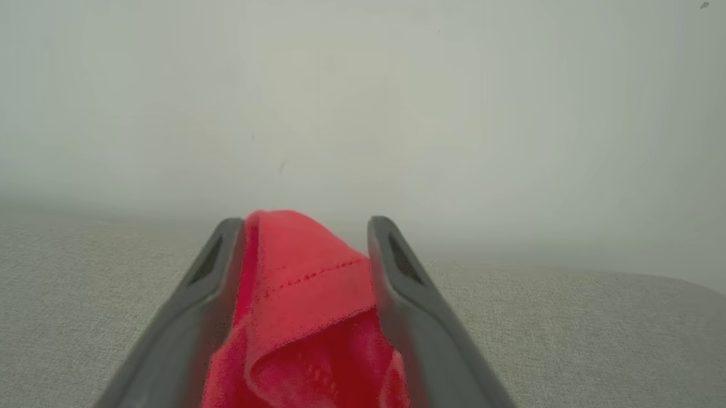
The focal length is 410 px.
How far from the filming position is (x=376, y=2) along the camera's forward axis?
1.118 ft

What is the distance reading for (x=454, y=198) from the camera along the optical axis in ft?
1.44

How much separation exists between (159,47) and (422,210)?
314 millimetres

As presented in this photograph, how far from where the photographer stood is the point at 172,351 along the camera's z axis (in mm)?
68

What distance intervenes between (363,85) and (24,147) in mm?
407

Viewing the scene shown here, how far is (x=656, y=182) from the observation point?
1.356 ft

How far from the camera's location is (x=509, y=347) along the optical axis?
26.4 centimetres

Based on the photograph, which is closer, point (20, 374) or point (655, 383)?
point (20, 374)

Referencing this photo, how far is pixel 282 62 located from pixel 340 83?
57 mm

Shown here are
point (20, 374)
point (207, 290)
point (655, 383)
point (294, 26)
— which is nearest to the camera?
point (207, 290)

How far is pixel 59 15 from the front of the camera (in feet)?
1.16

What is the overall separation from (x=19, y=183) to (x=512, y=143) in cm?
58.1

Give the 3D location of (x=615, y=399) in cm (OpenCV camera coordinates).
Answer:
(14.9, 11.5, 24.3)

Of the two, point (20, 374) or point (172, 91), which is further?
point (172, 91)

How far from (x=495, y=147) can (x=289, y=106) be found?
204mm

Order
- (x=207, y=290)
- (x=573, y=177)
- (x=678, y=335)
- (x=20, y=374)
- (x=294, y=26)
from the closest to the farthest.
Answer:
1. (x=207, y=290)
2. (x=20, y=374)
3. (x=678, y=335)
4. (x=294, y=26)
5. (x=573, y=177)

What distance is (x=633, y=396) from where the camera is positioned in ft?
0.81

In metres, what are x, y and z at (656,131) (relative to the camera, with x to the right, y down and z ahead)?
(0.264, -0.065, 0.386)

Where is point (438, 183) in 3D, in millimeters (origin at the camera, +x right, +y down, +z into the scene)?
(78, -22, 430)

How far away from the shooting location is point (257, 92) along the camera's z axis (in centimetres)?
38.8

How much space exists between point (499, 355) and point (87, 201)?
0.49m

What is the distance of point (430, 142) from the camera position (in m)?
0.41

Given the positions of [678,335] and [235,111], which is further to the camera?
[235,111]
